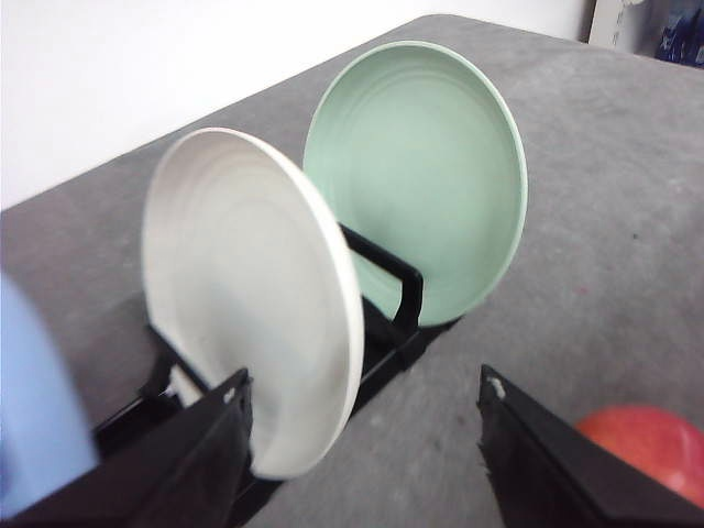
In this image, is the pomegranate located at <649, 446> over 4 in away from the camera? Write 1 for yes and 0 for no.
1
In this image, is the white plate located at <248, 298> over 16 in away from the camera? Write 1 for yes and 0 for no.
0
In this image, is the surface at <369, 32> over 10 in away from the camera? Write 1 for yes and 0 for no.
1
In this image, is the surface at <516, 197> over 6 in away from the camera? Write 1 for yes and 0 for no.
1
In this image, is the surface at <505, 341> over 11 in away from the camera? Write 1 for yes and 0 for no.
1
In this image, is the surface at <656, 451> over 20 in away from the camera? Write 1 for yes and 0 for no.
0
